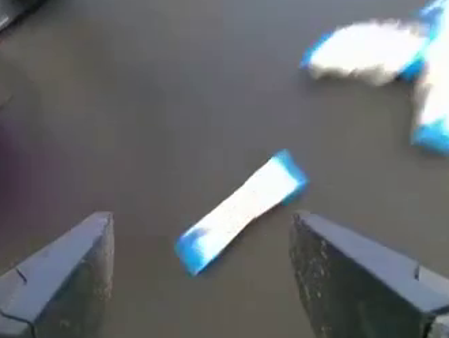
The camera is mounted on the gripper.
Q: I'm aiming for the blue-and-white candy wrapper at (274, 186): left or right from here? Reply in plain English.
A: Hmm, right.
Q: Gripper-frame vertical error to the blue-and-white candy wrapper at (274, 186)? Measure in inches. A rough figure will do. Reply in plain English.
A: Move the gripper 3 inches down.
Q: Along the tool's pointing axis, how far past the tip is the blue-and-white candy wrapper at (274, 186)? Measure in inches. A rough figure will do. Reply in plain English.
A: 8 inches.
